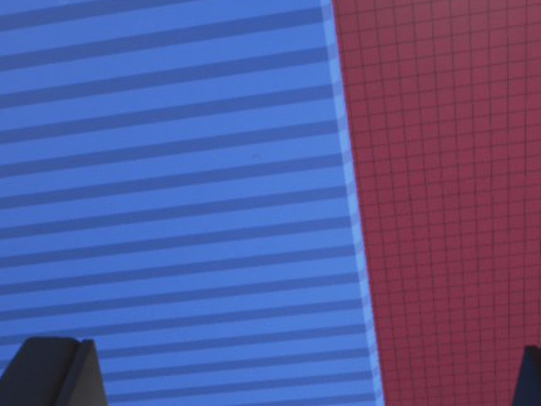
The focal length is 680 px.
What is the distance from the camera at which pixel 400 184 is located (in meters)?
1.227

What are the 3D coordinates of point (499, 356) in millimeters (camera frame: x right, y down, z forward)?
(480, 322, 1406)

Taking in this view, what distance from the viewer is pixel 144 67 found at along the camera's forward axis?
16.7 centimetres

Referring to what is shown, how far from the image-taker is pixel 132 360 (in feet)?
0.700

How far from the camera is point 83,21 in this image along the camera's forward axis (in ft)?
0.532

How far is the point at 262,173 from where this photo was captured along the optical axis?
0.586 ft

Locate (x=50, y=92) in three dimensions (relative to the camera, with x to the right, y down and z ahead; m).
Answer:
(-0.055, -0.028, 0.171)

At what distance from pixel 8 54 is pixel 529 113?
3.627ft

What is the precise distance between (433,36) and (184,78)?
99.7 centimetres

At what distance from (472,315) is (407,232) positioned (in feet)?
0.796

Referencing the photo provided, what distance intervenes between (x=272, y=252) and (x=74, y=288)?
0.060 metres

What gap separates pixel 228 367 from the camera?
0.697 ft

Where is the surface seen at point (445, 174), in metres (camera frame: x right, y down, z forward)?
(0.314, -0.051, 1.211)

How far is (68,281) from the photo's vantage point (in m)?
0.200

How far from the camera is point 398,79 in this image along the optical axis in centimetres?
113.1

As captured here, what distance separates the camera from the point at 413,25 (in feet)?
3.564

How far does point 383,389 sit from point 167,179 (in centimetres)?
138.2
